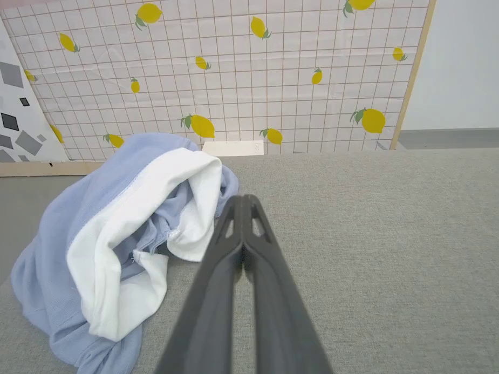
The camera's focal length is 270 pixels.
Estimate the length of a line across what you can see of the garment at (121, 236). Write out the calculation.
True size ≈ 21.6 cm
Endpoints: (51, 349), (183, 138)
Apparent size = √((183 − 51)² + (349 − 138)²) = 249 px
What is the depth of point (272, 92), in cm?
81.3
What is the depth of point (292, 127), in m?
0.876
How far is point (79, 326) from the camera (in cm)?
20.2
